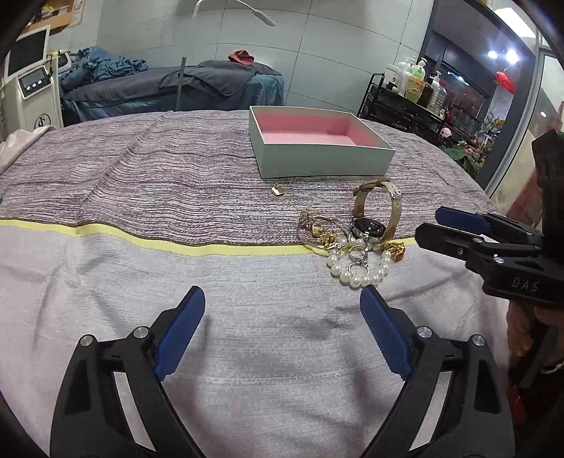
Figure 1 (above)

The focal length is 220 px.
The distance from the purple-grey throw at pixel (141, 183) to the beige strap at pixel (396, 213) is 27.6 centimeters.
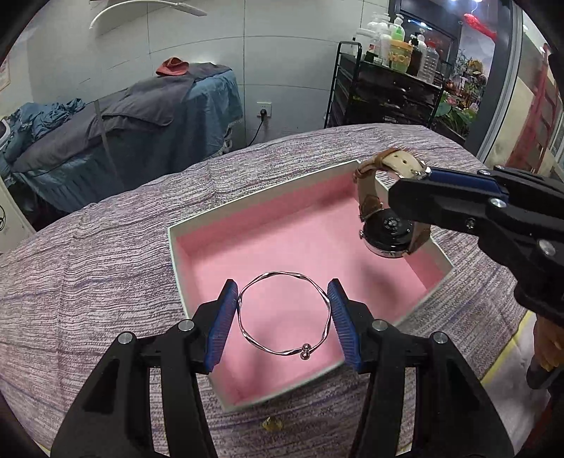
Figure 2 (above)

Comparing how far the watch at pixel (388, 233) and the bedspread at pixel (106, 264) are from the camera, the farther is the bedspread.
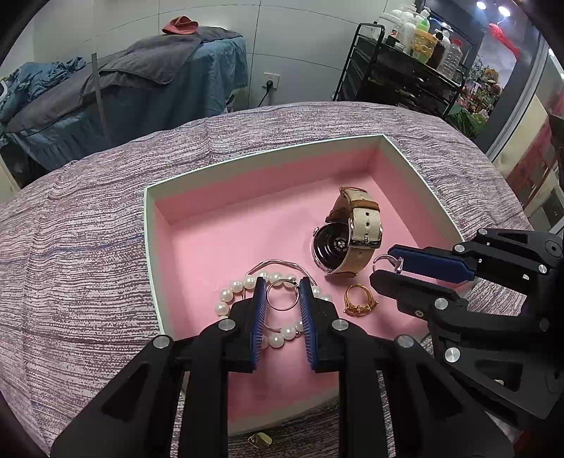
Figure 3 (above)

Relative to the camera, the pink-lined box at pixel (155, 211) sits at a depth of 12.7 centimeters.
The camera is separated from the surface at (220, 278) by 14.3 centimeters.
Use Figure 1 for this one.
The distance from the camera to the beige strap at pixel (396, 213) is 17.9 centimeters.
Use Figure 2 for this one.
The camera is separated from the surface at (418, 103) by 56.9 centimeters.
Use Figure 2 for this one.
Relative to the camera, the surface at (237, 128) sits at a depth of 121.7 centimeters.
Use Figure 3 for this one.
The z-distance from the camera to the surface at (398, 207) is 17.8 centimeters.
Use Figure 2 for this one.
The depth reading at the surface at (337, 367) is 14.0 centimeters.
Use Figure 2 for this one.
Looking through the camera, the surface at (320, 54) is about 84.8 centimeters away.
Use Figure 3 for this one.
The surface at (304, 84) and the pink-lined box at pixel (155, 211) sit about 117.9 centimeters from each other.
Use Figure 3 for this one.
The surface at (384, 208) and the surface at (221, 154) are 16.7 centimeters apart.
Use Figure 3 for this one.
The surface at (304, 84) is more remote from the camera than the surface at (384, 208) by 81.0 centimeters.
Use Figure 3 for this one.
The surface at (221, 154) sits 20.6 centimeters from the camera.
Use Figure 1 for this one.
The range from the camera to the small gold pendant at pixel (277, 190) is 24.9 centimeters.
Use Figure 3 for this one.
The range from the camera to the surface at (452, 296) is 7.7 centimeters.
